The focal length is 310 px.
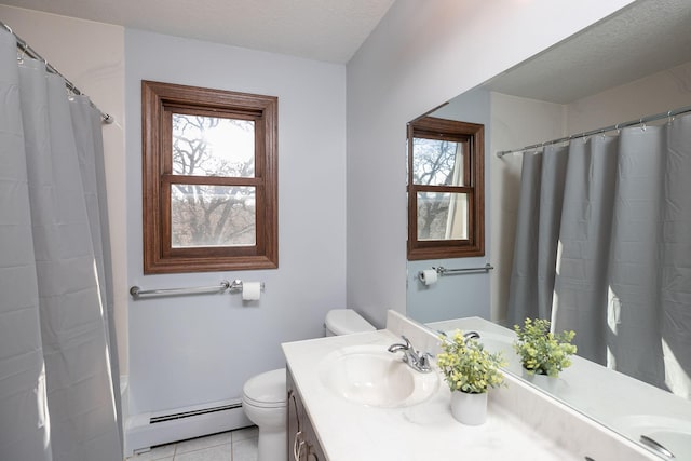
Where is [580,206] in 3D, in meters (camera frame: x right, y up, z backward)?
(0.56, 0.06, -0.73)

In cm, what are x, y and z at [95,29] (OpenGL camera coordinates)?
(-137, 110, -168)

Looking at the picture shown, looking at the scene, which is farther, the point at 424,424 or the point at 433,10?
the point at 433,10

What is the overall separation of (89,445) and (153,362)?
650 mm

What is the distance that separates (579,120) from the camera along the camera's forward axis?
730mm

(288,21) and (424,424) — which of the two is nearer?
(424,424)

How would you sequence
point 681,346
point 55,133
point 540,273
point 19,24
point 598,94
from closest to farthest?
point 681,346 → point 598,94 → point 540,273 → point 55,133 → point 19,24

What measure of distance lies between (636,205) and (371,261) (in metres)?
1.26

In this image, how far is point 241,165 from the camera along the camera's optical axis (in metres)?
2.01

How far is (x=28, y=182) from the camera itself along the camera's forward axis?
1.04 meters

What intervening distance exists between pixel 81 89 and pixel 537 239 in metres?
2.28

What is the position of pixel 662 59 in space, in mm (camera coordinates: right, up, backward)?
(603, 325, -584)

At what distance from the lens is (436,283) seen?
4.07 ft

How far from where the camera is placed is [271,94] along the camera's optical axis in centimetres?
199

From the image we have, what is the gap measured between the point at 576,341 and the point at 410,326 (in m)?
0.68

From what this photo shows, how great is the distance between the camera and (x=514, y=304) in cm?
90

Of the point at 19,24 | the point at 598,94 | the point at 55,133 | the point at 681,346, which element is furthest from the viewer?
the point at 19,24

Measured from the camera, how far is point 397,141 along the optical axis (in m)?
1.49

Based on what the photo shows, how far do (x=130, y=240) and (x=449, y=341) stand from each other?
5.83ft

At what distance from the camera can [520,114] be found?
2.92 feet

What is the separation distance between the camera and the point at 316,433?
0.78 m

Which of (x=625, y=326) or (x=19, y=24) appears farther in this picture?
(x=19, y=24)

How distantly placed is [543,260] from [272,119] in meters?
1.73
